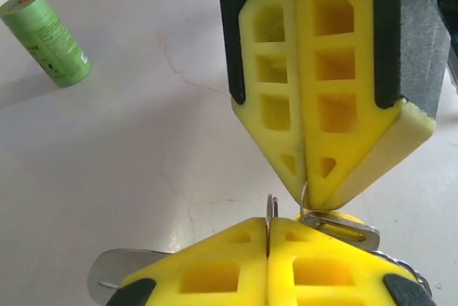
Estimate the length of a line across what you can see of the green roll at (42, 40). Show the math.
True size ≈ 4.8 cm
Edges: (29, 52), (62, 25)
Apparent size = √((62 − 29)² + (52 − 25)²) = 43 px
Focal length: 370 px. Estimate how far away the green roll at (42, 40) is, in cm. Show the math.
Depth = focal length × true size / apparent size = 370 × 4.8 / 43 = 41.3 cm
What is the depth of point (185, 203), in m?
0.298
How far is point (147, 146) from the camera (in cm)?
35.3
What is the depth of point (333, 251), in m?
0.073
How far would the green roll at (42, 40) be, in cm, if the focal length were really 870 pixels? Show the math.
Depth = focal length × true size / apparent size = 870 × 4.8 / 43 = 97.1 cm
